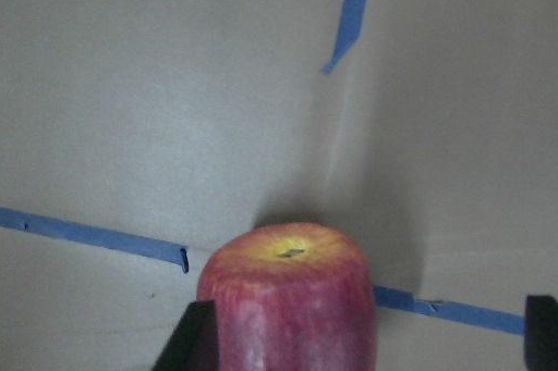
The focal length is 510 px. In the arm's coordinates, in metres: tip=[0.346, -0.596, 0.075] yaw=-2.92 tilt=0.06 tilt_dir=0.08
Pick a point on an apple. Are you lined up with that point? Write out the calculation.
Apple: pixel (288, 285)
Where the gripper would land: (365, 233)
Error right in the picture: about -0.030 m
Error up in the picture: about -0.005 m
Picture right, in the arm's axes = (cos(yaw), sin(yaw)) = (cos(-2.92), sin(-2.92)) = (-0.976, -0.220)
Picture up, in the arm's axes = (-sin(yaw), cos(yaw)) = (0.220, -0.976)
Move = error right * picture right + error up * picture up = -0.030 * (-0.976, -0.220) + (-0.005) * (0.220, -0.976) = (0.028, 0.011) m
Target = tip + move = (0.346, -0.596) + (0.028, 0.011) = (0.374, -0.585) m
Length of the move = sqrt(0.028^2 + 0.011^2) = 0.030 m
Lined up (within 0.02 m)? 0.030 >= 0.02, so no
